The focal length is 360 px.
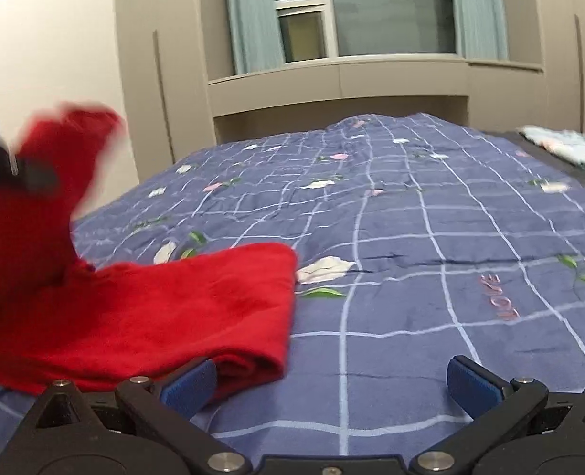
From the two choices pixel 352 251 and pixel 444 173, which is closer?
pixel 352 251

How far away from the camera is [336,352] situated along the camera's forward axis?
17.2 centimetres

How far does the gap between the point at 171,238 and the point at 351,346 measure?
288 millimetres

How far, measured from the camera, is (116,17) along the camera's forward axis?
1.617 metres

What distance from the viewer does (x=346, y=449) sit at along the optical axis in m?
0.115

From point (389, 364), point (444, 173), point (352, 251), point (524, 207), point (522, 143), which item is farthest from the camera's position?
point (522, 143)

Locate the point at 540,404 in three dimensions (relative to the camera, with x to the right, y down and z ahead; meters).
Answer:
(0.060, 0.040, 0.065)

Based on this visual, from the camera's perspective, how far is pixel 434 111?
5.674ft

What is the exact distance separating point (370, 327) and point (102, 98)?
196.6 cm

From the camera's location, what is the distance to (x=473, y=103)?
156.5cm

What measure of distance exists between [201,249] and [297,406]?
0.248 m

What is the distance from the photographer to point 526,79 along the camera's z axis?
1450 mm

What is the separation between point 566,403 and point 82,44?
6.788ft

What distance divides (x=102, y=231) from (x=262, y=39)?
1897mm

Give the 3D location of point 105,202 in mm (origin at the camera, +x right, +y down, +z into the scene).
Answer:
(-970, -200, 1669)

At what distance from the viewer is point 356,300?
228 millimetres

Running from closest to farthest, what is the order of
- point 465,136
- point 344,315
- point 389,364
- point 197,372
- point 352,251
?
point 197,372
point 389,364
point 344,315
point 352,251
point 465,136

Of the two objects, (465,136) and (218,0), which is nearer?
(465,136)

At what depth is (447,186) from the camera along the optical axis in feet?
1.427

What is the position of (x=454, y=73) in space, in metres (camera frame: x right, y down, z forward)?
(0.781, -0.846, 1.527)

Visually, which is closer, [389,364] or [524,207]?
[389,364]

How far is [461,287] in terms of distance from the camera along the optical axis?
0.220 m

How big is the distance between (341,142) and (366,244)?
0.712 m
